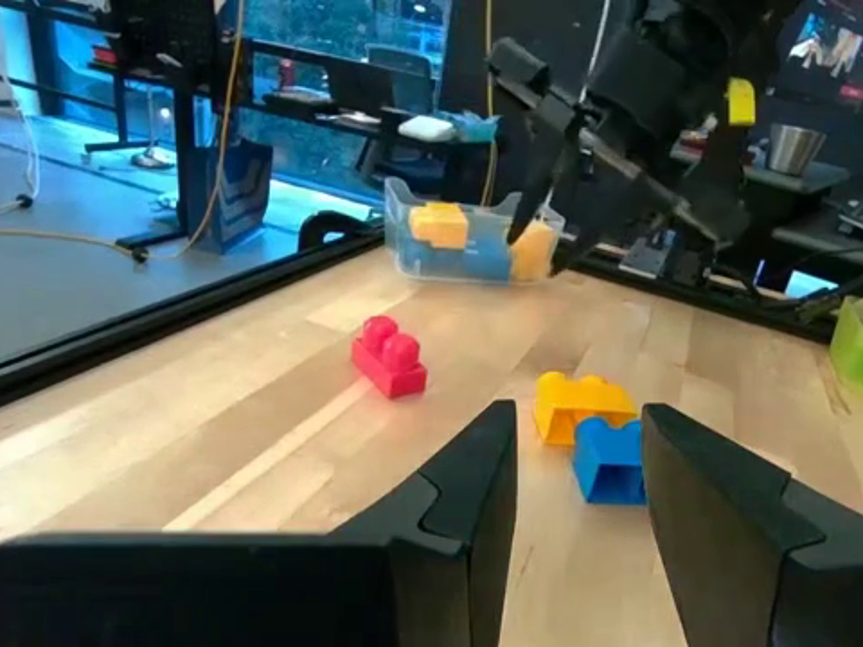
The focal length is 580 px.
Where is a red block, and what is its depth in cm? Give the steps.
Pixel: (385, 349)
Opposite edges: (362, 331), (424, 389)
Size in the image = sqrt((424 - 362)^2 + (389 - 331)^2) = 85 px
Actual size ≈ 6.5 cm
Distance = focal length * actual size / size in the image = 580 * 6.5 / 85 = 44.4 cm
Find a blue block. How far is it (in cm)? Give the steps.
Pixel: (608, 452)
Opposite edges: (608, 425), (608, 504)
Size in the image = 504 - 425 = 79 px
Actual size ≈ 5.0 cm
Distance = focal length * actual size / size in the image = 580 * 5.0 / 79 = 36.7 cm
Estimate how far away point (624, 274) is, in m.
0.764
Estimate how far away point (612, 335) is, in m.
0.611
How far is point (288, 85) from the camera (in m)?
2.561
